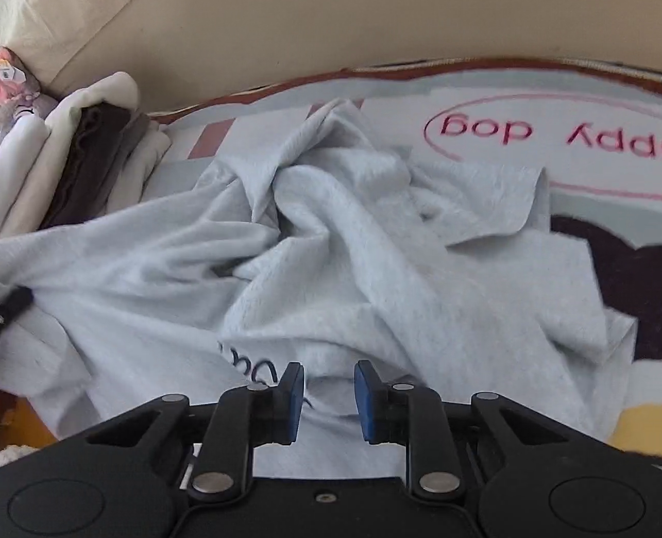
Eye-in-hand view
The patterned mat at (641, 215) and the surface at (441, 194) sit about 14.9 centimetres from each other.
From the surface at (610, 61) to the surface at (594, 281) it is 21.7 centimetres.
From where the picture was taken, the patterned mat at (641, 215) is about 18.5 centimetres away.
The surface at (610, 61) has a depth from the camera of 22.6 centimetres.
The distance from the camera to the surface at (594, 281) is 18.3 centimetres.
